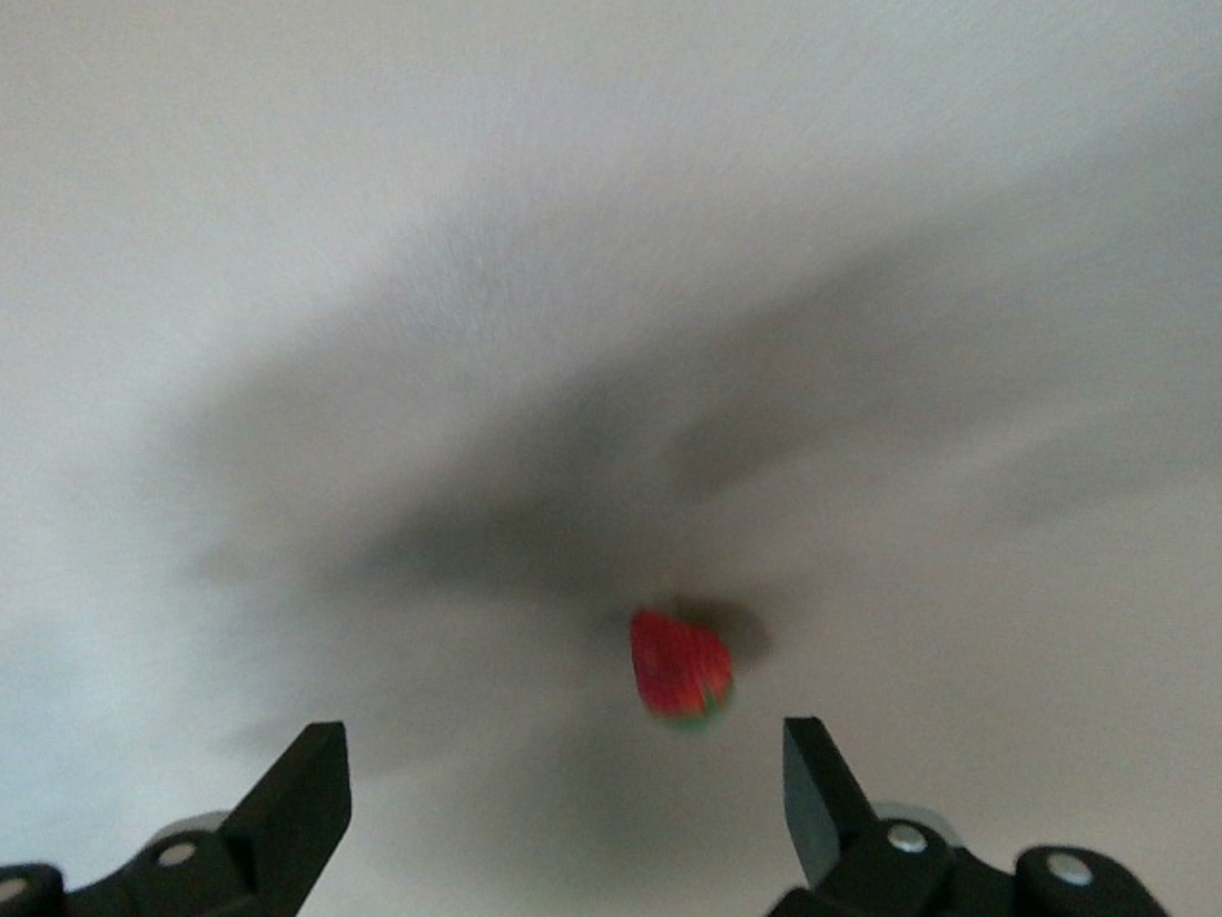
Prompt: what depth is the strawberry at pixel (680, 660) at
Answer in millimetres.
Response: It's roughly 223 millimetres from the lens.

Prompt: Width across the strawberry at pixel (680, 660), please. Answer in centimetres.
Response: Probably around 3.3 centimetres.

